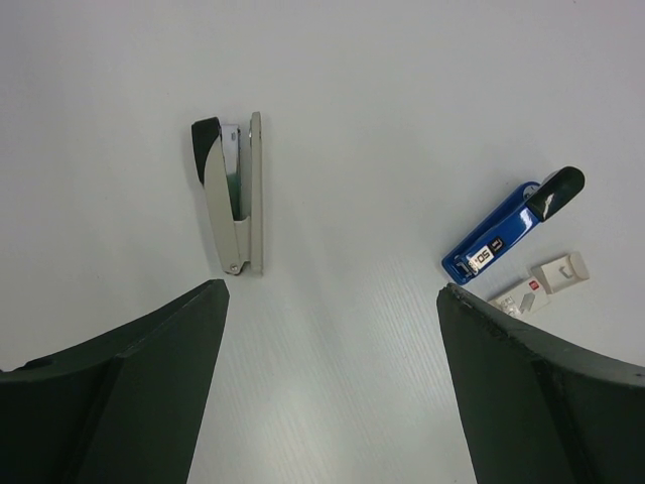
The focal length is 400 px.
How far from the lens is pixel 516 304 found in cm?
38.1

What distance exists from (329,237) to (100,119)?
241 mm

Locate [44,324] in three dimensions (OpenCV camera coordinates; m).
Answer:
(-0.231, 0.067, 0.318)

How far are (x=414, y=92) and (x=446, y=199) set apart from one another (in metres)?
0.13

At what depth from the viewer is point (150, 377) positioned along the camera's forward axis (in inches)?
3.53

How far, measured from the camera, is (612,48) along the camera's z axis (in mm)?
508

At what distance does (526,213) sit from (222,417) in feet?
1.07

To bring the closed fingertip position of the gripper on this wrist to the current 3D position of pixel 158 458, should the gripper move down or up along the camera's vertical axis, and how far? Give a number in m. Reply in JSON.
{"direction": "down", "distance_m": 0.033}

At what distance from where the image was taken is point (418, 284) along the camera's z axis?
38.4 cm

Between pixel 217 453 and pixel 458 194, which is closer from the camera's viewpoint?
pixel 217 453

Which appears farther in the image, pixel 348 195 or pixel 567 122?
pixel 567 122

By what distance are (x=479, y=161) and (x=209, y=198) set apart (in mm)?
288

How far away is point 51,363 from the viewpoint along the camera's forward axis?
0.07 m

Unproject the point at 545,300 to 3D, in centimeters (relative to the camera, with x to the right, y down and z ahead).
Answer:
(21.6, 5.8, 38.7)

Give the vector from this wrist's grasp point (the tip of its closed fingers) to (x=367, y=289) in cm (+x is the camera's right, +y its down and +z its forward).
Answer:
(3.7, 2.6, 22.5)

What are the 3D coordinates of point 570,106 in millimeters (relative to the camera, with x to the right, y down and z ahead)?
(295, -165, 473)

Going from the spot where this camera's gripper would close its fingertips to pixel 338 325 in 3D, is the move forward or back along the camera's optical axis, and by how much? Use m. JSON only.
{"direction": "forward", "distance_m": 0.212}

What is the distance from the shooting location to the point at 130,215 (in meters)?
0.35

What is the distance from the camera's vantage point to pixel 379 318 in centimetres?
37.0

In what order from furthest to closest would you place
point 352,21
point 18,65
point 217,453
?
point 352,21
point 18,65
point 217,453

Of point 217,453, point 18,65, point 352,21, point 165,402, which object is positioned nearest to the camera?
point 165,402

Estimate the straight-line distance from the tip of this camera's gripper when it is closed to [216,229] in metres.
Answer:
0.21

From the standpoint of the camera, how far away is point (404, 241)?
392 millimetres

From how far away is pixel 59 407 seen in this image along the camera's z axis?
0.06 metres

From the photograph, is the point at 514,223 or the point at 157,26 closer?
the point at 514,223

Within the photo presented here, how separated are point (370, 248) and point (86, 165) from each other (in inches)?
10.73

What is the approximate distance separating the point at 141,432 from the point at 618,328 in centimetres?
48.2
